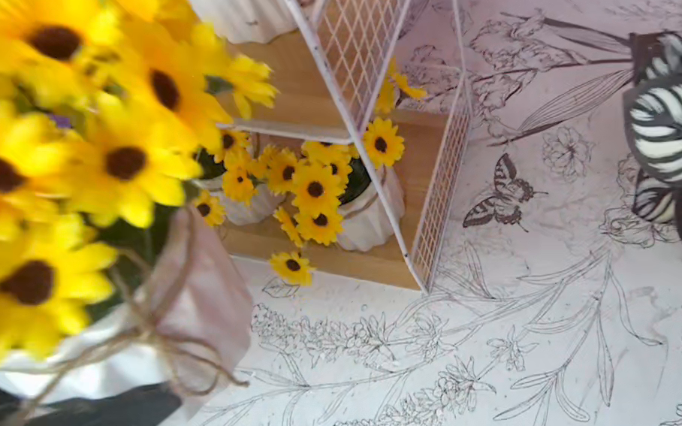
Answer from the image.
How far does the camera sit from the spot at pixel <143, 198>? 15.6cm
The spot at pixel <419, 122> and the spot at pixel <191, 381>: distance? 40.4cm
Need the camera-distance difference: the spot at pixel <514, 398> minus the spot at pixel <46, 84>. 27.7cm
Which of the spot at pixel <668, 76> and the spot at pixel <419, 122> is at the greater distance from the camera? The spot at pixel <419, 122>
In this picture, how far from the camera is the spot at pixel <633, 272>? 43.0cm
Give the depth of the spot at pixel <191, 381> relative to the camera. 23.3cm
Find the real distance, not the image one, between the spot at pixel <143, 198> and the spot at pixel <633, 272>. 43.2cm
